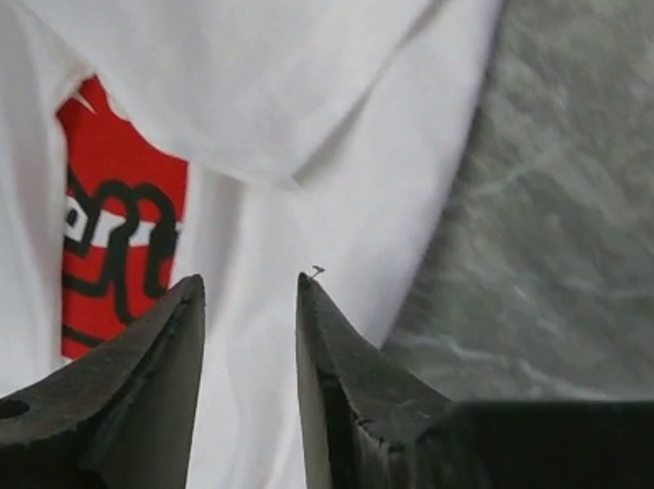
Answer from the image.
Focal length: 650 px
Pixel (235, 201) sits 234 millimeters from the camera.
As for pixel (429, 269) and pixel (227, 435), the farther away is pixel (227, 435).
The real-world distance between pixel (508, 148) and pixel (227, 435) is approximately 162 millimeters.
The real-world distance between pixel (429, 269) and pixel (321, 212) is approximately 40 millimeters.
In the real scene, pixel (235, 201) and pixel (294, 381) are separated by 72 millimeters, point to point.
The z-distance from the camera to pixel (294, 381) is 248 millimeters.
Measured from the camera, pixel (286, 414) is 254 millimeters away.
